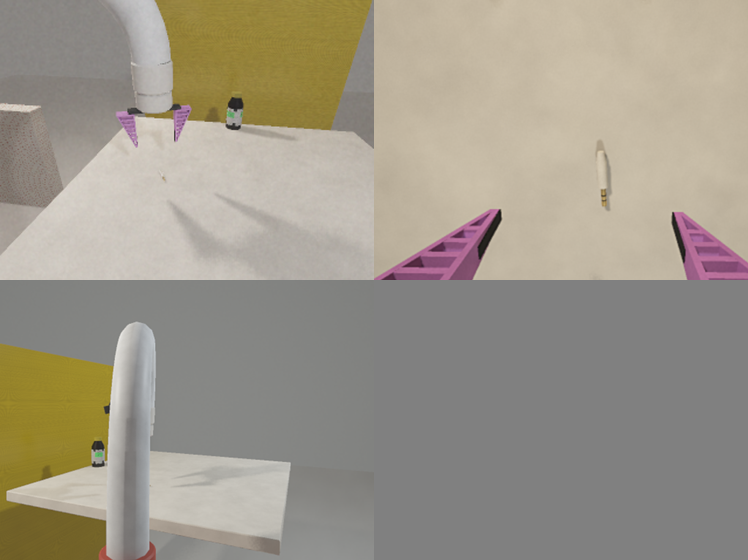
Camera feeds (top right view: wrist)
In the real scene, the surface at column 729, row 143 and the surface at column 477, row 51 are separated by 7 in, point to point.
Looking through the camera, the plug @ column 602, row 176 is about 9 in away.
The Euclidean distance from the plug @ column 602, row 176 to the surface at column 464, row 88 measures 4 in.
Measured from the camera, the surface at column 477, row 51 is 9 in away.
The z-distance from the camera to the surface at column 429, row 165 is 10 in.
The range from the camera to the surface at column 601, row 172 is 9 in.
